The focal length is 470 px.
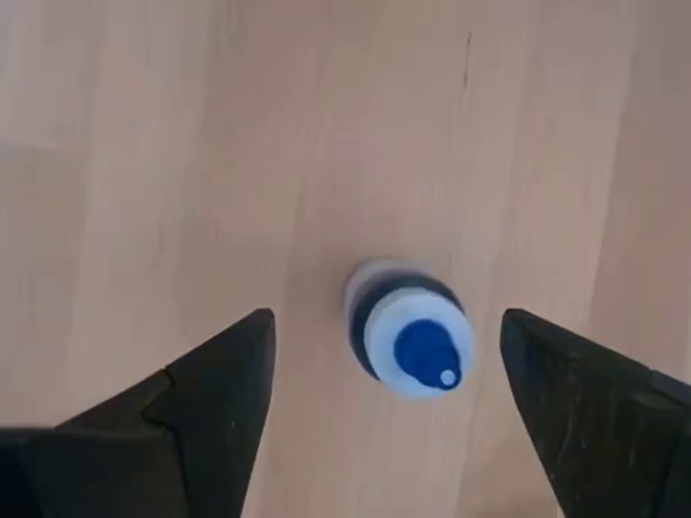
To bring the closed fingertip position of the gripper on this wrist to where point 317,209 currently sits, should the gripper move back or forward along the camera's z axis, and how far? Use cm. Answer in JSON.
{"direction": "forward", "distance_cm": 9.7}

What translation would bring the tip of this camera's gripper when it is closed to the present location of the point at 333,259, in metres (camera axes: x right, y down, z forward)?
(-0.014, -0.018, 0.098)

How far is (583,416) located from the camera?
0.076m

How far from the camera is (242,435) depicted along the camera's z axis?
0.090 m

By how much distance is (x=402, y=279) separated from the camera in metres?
0.209

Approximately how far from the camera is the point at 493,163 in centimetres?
21.0

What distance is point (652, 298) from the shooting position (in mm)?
217

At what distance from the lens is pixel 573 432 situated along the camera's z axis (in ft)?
0.257

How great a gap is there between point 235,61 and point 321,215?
3.00 inches

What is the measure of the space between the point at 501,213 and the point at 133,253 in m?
0.163

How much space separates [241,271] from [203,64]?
9.1cm

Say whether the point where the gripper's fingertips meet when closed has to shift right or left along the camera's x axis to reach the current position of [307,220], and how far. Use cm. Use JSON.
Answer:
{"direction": "left", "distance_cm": 2.5}

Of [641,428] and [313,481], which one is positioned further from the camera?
[313,481]

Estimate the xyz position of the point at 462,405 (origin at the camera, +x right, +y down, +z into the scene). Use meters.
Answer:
(0.053, 0.066, 0.213)

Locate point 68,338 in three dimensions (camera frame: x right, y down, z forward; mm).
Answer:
(-121, 35, 201)

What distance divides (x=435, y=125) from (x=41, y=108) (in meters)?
0.171

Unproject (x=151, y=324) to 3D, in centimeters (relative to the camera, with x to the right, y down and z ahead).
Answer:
(-8.5, 2.9, 20.3)

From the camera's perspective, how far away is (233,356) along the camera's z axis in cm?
8.3

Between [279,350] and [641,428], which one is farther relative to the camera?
[279,350]

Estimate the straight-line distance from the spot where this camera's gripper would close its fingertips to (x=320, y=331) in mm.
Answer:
101

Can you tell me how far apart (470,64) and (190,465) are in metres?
0.197

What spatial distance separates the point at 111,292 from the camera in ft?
0.661

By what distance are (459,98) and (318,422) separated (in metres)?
0.157

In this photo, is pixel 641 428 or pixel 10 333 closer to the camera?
pixel 641 428

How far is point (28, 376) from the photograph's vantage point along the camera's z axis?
20.0 centimetres
